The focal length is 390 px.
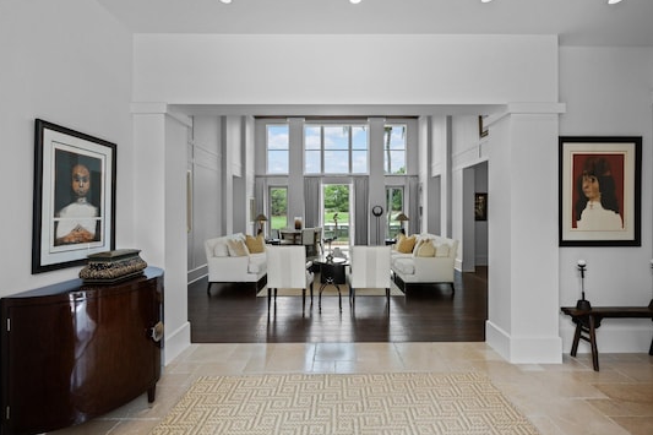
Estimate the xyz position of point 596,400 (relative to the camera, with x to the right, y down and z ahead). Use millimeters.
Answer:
(1943, 1315, 2749)

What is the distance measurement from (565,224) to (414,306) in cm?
240

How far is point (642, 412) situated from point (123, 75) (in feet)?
15.2

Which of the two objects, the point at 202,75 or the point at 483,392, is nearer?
the point at 483,392

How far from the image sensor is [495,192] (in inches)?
148

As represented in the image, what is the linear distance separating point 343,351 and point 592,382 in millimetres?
2063

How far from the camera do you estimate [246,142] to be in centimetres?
1078

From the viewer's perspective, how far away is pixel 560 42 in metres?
3.49

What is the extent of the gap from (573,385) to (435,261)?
338cm

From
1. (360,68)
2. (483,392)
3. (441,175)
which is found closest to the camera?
(483,392)

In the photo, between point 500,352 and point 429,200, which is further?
point 429,200

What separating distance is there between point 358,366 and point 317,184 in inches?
365

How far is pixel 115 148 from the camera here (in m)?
3.11

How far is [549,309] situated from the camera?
3443mm

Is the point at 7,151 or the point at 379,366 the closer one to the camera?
the point at 7,151

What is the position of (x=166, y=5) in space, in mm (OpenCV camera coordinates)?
(-1223, -1620, 2974)

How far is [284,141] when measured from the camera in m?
12.4

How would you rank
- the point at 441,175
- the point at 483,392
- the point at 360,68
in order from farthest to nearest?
1. the point at 441,175
2. the point at 360,68
3. the point at 483,392

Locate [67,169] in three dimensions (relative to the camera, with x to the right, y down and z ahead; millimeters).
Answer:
(-1665, -309, 2529)

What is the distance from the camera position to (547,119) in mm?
3436

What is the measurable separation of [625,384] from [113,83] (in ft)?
15.4

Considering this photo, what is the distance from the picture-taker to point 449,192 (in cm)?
930

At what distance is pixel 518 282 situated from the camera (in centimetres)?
344
